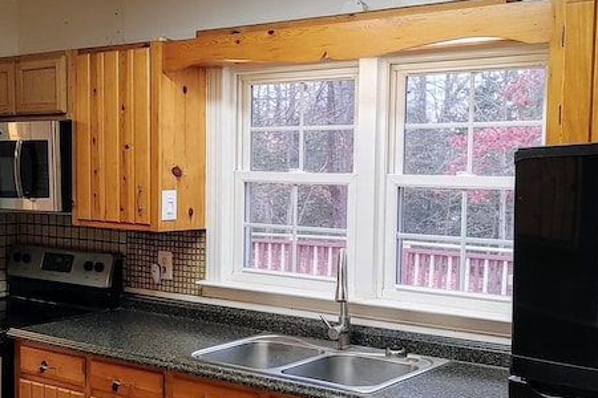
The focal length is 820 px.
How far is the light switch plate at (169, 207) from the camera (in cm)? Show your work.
Opposite edges: (169, 189), (169, 221)
Physical span ~ 13.6 cm
Span in the image = 221 - 189 = 32 px
Depth = focal length * physical span / span in the image = 820 * 13.6 / 32 = 348.5 cm
